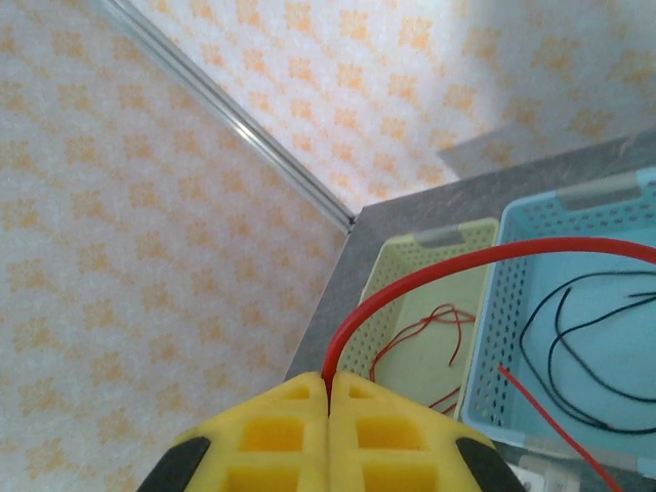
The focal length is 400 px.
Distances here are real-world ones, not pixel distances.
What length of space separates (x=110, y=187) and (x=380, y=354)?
1.793 feet

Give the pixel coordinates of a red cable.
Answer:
[462, 269]

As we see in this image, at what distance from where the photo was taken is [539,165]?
2.125 ft

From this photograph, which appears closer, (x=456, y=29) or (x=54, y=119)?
(x=456, y=29)

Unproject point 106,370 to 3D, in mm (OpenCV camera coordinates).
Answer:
(-378, 214, 664)

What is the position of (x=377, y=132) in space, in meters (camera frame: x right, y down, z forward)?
(0.087, -0.210, 0.764)

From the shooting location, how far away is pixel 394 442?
7.2 cm

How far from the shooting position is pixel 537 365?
0.455 metres

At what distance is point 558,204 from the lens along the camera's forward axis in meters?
0.486

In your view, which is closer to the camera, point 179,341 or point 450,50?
point 450,50

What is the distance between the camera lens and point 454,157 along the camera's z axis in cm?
73.5

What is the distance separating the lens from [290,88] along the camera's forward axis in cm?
75.7

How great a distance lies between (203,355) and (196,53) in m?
0.586

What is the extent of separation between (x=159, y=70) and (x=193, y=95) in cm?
7.6

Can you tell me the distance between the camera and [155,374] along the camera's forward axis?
0.711 m

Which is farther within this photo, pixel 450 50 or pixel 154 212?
pixel 154 212

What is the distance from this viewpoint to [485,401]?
0.417 metres

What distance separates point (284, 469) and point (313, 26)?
68.3 centimetres
